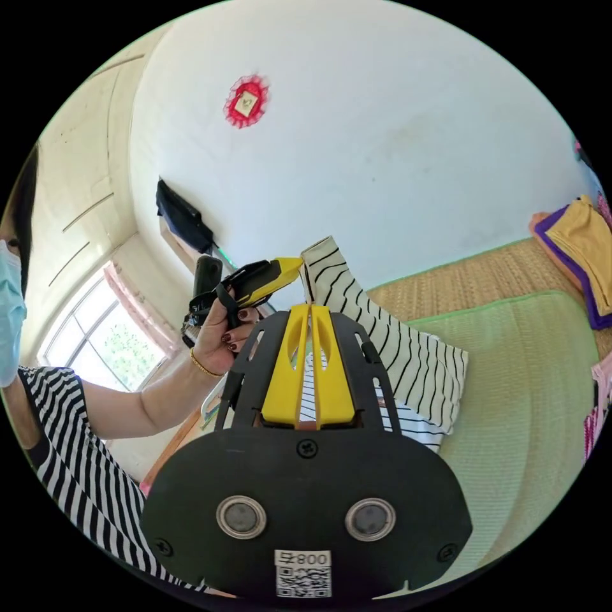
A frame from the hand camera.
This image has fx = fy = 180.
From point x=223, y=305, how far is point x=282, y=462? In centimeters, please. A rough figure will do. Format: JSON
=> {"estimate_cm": 19}
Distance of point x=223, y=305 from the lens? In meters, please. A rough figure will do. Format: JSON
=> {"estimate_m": 0.19}
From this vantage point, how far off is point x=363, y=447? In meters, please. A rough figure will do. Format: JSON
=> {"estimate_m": 0.04}
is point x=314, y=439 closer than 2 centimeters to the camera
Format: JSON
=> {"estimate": false}
